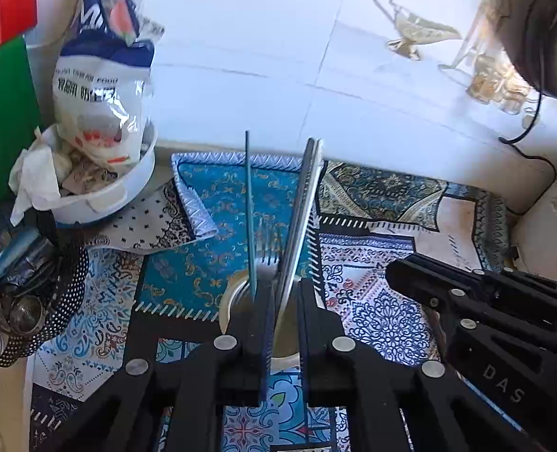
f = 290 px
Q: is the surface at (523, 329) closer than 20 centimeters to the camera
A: Yes
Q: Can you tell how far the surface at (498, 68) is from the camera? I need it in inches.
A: That's 11.0 inches.
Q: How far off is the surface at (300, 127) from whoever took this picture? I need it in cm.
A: 39.6 centimeters.
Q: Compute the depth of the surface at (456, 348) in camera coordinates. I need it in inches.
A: Depth: 3.6 inches.
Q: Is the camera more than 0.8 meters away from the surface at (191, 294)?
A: No
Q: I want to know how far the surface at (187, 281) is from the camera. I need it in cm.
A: Roughly 33.3 centimeters from the viewpoint.
